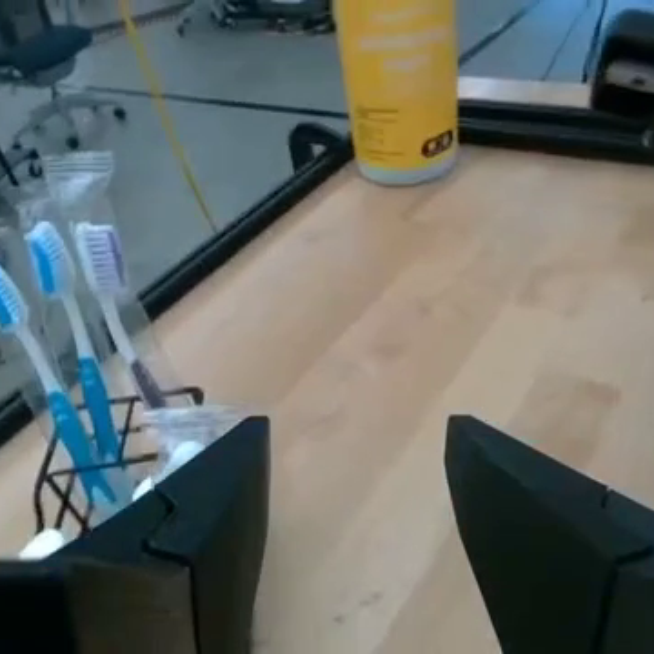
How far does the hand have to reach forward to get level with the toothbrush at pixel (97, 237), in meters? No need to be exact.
0.14m.
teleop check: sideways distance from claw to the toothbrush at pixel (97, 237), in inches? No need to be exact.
4in left, roughly.
